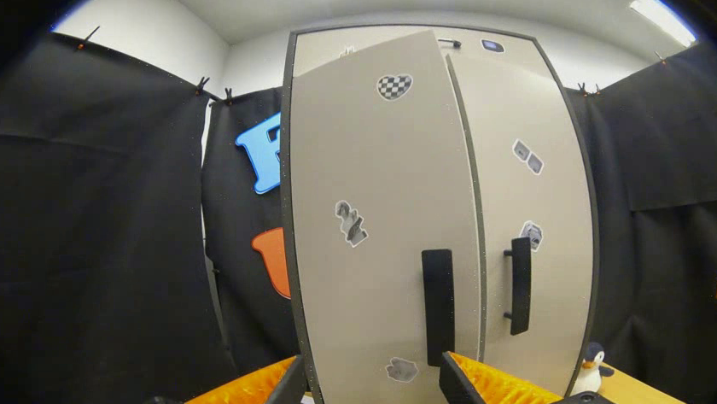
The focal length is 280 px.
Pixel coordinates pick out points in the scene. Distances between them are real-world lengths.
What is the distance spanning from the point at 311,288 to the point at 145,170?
2.401 feet

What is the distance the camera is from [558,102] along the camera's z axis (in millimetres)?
335

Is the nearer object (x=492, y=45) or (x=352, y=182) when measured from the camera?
(x=352, y=182)

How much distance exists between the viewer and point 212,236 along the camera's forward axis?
36.81 inches

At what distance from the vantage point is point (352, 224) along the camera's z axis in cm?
32.5

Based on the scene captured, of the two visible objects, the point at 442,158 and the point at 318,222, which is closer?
the point at 442,158

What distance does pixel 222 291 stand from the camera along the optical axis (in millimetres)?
922

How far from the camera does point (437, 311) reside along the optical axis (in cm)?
25.1

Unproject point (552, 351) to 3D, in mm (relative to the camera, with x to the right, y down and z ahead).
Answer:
(279, 231, 258)

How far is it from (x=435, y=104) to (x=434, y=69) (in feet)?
0.18

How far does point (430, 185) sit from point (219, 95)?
1.19 metres

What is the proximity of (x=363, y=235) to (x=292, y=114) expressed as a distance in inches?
9.60

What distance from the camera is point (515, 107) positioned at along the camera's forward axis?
11.48 inches

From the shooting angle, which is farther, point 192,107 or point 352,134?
point 192,107

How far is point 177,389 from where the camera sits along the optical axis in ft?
1.78

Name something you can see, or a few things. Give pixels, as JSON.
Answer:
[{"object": "toy penguin", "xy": [589, 364]}]

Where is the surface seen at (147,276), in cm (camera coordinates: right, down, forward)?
(-64.9, 22.3, 61.7)

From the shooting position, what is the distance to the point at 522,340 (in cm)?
24.5
